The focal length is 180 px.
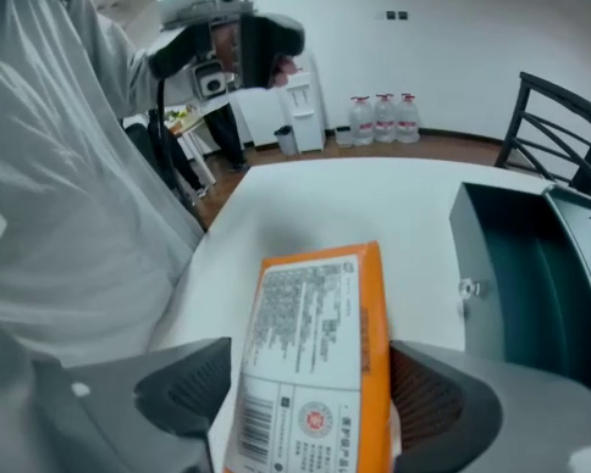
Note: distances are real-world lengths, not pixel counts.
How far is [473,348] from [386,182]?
24.4 cm

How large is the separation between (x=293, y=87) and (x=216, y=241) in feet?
5.77

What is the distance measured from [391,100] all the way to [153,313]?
2.13 metres

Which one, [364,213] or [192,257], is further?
[192,257]

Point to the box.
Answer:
[557,290]

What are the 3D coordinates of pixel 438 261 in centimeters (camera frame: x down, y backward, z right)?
(2.3, -16.0, 15.1)

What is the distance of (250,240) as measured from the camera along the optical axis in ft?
0.86

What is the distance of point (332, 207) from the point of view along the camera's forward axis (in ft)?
0.84

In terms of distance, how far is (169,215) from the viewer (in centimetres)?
26.6

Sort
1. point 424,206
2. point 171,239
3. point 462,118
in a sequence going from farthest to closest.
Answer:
point 462,118
point 171,239
point 424,206

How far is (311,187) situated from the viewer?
30.3cm

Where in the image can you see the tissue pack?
(313, 376)

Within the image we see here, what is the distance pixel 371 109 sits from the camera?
152.0 cm

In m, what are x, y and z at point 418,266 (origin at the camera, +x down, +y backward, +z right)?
(0.029, -0.165, 0.127)

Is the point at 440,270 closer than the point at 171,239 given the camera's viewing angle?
Yes

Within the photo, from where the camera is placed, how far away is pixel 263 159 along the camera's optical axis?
2076mm

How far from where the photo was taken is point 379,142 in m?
1.68

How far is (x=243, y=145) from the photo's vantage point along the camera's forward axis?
2.36 m

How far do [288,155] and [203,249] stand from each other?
189.7cm
